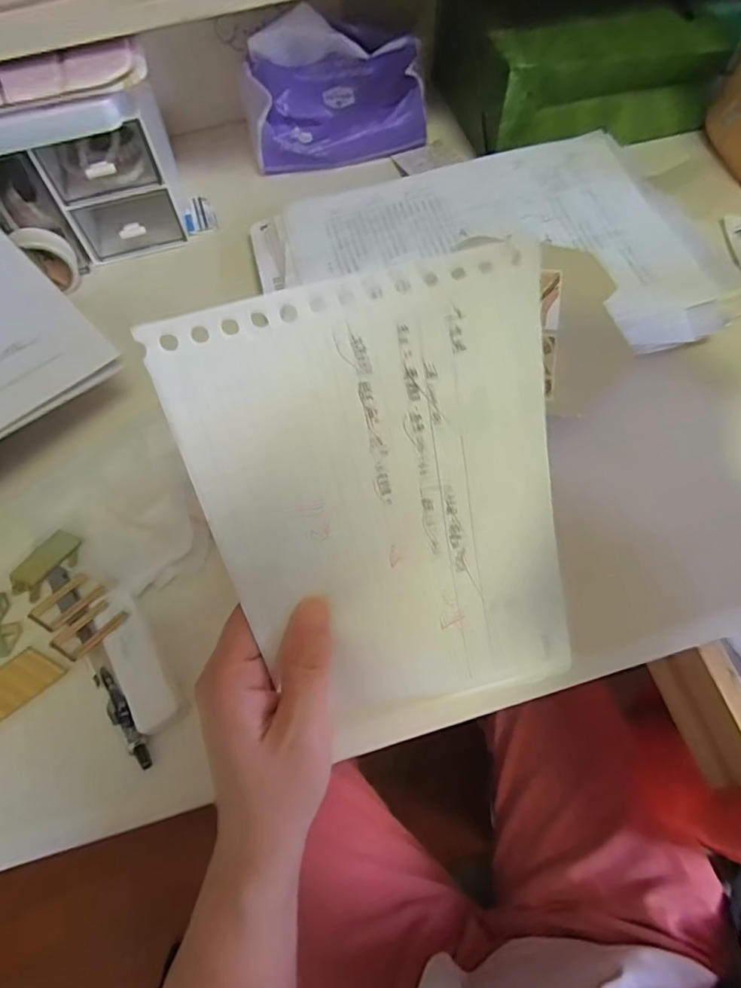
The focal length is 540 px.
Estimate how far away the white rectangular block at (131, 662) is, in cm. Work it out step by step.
Edge pixels: (107, 595), (164, 725)
Physical span ~ 7.4 cm
Span in the image = sqrt((164 - 107)**2 + (725 - 595)**2) = 142 px
Distance = focal length * physical span / span in the image = 540 * 7.4 / 142 = 28.1 cm
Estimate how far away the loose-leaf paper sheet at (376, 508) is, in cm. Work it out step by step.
Edge pixels: (331, 278), (440, 695)
Physical span ~ 16.8 cm
Span in the image = sqrt((440 - 331)**2 + (695 - 278)**2) = 431 px
Distance = focal length * physical span / span in the image = 540 * 16.8 / 431 = 21.0 cm
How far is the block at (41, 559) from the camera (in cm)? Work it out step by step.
Edge pixels: (72, 533), (15, 593)
Physical span ~ 4.8 cm
Span in the image = sqrt((72 - 15)**2 + (593 - 533)**2) = 83 px
Distance = focal length * physical span / span in the image = 540 * 4.8 / 83 = 31.2 cm
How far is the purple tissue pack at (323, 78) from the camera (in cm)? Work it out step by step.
Edge pixels: (241, 86), (423, 86)
Physical span ~ 15.7 cm
Span in the image = 423 - 241 = 182 px
Distance = focal length * physical span / span in the image = 540 * 15.7 / 182 = 46.6 cm
